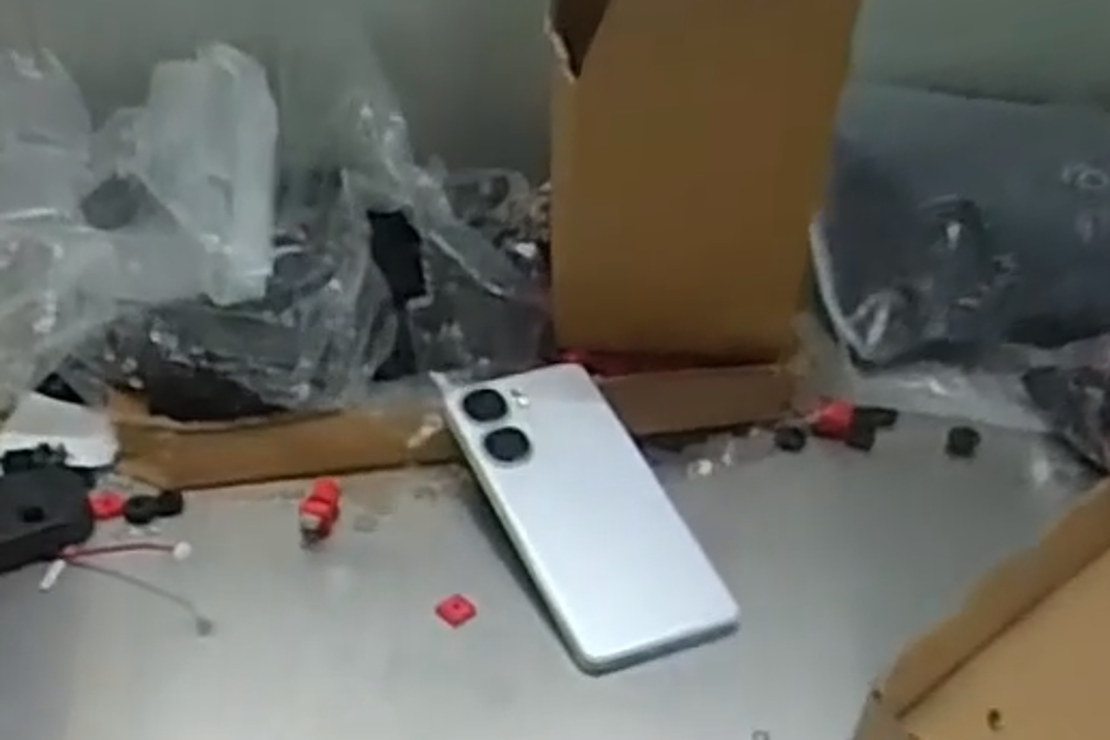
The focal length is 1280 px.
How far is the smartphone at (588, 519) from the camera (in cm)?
56.7
